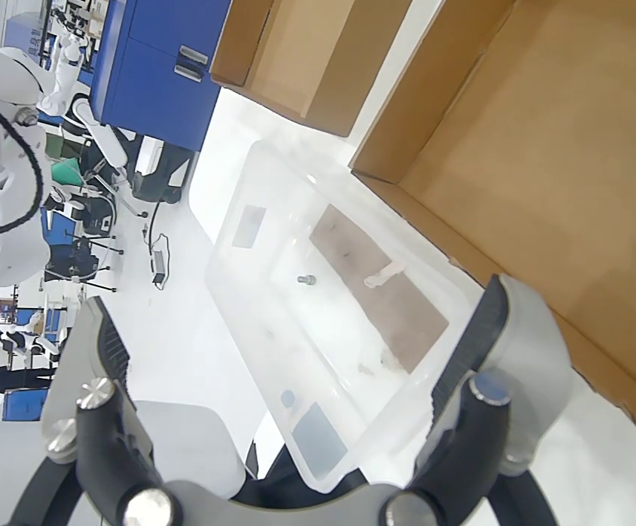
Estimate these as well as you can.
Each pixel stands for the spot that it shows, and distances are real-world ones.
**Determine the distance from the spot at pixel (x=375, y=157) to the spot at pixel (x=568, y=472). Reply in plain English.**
The actual distance between the spot at pixel (x=375, y=157) and the spot at pixel (x=568, y=472) is close to 27.1 cm.

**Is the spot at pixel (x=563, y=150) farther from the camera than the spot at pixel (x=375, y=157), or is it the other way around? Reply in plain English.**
Of the spot at pixel (x=563, y=150) and the spot at pixel (x=375, y=157), the one with the larger depth is the spot at pixel (x=375, y=157).

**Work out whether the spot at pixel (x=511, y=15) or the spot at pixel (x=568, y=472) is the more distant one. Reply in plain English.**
When the spot at pixel (x=511, y=15) and the spot at pixel (x=568, y=472) are compared by camera distance, the farther is the spot at pixel (x=511, y=15).

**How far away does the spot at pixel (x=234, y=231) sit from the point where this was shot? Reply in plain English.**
The spot at pixel (x=234, y=231) appears at a camera distance of 44.7 cm.

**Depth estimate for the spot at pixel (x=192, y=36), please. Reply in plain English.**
The camera is separated from the spot at pixel (x=192, y=36) by 130.2 cm.

